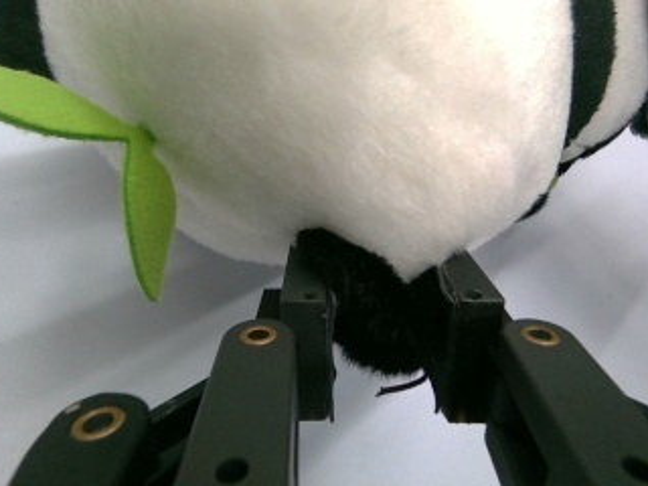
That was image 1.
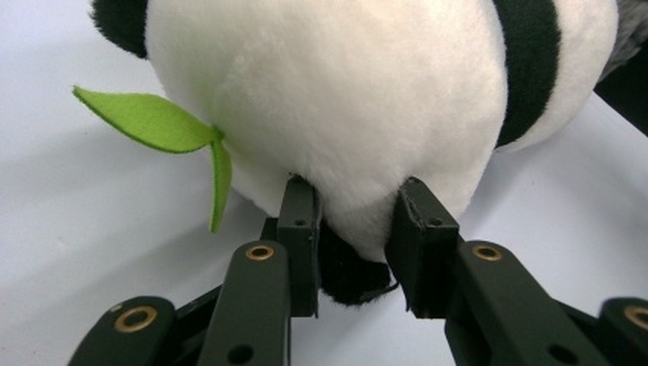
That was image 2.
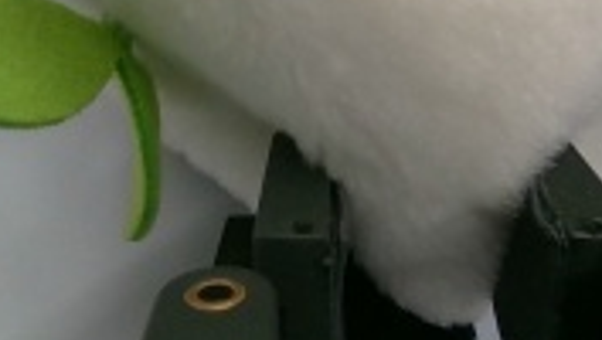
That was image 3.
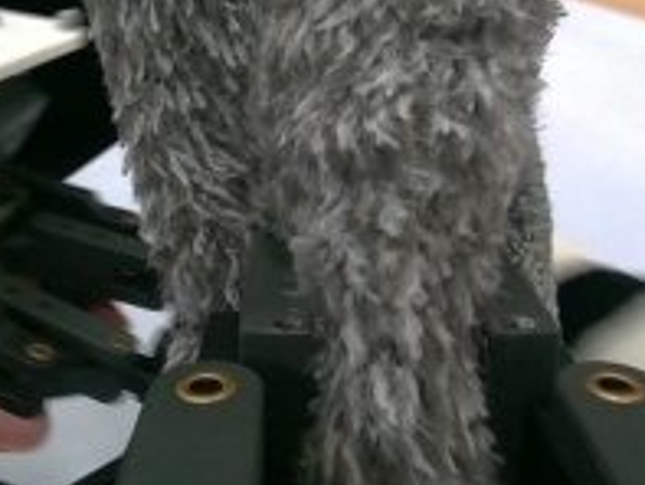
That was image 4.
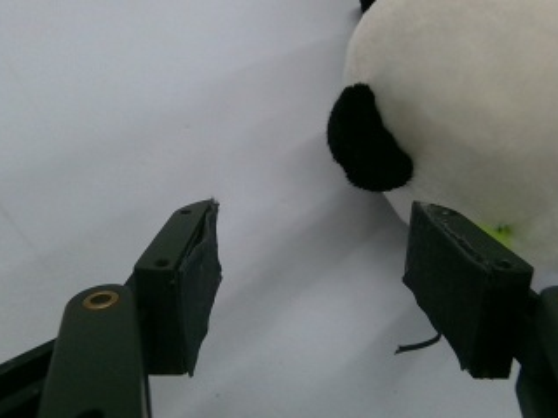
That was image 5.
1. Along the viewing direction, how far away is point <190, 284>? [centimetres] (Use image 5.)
Point <190, 284> sits about 7.9 cm away.
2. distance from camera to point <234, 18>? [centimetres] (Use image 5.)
Somewhere near 23.1 cm.
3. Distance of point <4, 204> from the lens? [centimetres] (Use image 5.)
14.2 cm or so.
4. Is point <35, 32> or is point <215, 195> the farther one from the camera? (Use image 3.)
Point <215, 195> is deeper.
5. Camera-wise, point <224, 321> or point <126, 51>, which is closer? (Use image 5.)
That's point <224, 321>.
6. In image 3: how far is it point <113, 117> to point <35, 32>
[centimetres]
Roughly 6.6 cm in a straight line.
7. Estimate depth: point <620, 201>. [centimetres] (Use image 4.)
Roughly 34.7 cm.
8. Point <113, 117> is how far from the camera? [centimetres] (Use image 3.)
Close to 15.2 cm.
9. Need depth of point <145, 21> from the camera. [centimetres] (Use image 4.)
About 9.2 cm from the camera.
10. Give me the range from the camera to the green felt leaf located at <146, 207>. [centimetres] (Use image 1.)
Depth: 8.4 cm.
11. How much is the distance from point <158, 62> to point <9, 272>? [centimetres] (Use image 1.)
Roughly 8.9 cm.
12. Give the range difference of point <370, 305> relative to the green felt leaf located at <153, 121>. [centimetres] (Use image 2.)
6.9 cm more distance.
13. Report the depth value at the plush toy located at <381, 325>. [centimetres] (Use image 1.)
Roughly 8.3 cm from the viewpoint.
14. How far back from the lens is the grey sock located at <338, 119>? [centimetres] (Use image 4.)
It's 7.9 cm away.
